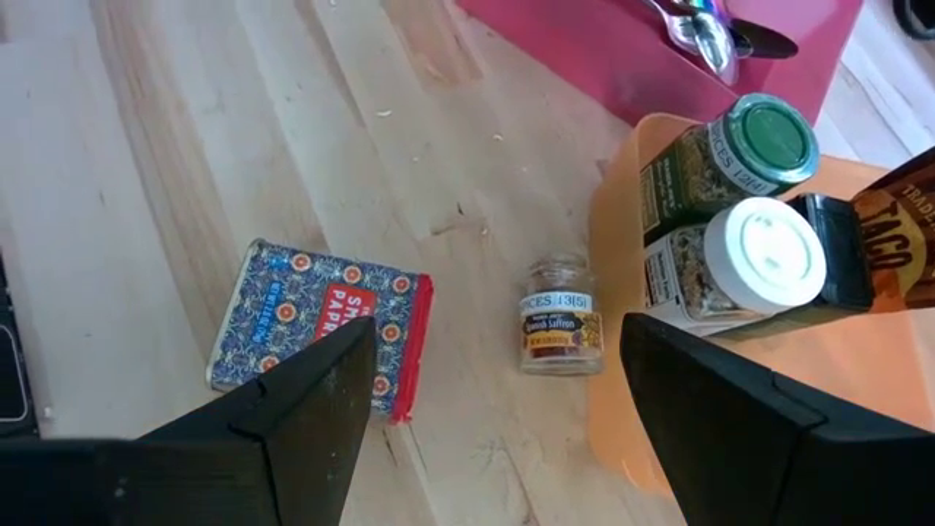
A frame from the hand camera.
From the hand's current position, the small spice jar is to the right.
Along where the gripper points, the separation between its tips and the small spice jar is 108 mm.
